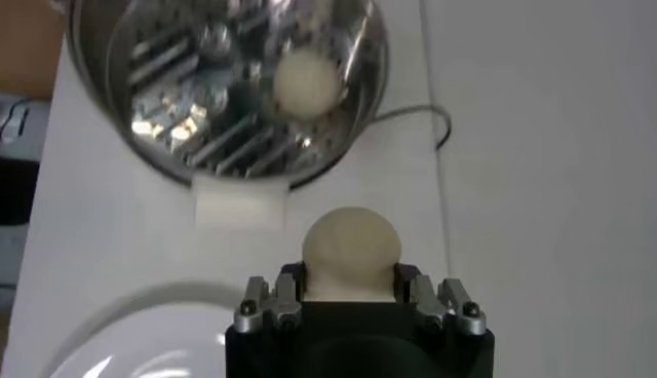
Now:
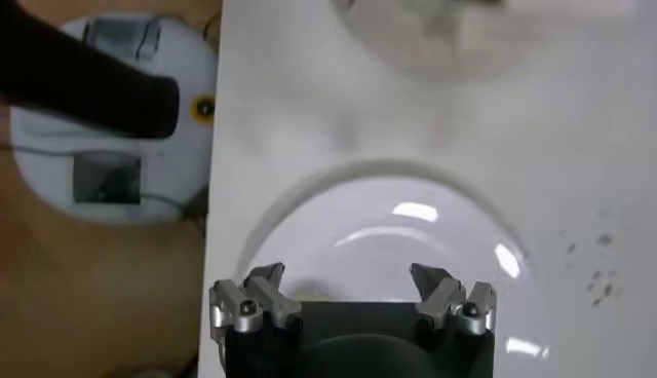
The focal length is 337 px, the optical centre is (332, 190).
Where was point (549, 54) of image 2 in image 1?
[326, 185]
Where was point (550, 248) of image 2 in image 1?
hidden
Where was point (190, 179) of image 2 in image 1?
hidden
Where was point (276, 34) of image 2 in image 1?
[94, 172]
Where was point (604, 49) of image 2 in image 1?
[367, 180]
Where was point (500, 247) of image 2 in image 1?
hidden
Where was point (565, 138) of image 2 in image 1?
hidden
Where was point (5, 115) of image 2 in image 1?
out of view
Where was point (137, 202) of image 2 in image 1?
out of view
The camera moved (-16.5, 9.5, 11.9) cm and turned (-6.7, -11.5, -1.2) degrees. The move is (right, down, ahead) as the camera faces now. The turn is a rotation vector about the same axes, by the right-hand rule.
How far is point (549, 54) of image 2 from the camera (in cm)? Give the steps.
Match in image 1: (326, 185)
Lens distortion: small
Corrected for the turn = (326, 185) rotated by (6.7, 11.5, 1.2) degrees = (395, 145)
Disparity in x = 395 - 549 = -154 px
Pixels from centre = 395 - 332 = 63 px
Depth = (focal length * move right - pixels from centre * move ahead) / disparity = (337 * (-16.5) - 63 * 11.9) / (-154) = (-5560.5 - 749.7) / (-154) = -6310.2 / (-154) = 41.0 cm
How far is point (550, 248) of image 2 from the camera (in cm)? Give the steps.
Match in image 1: hidden, so can't triangulate
Depth by eye: about 37.8 cm
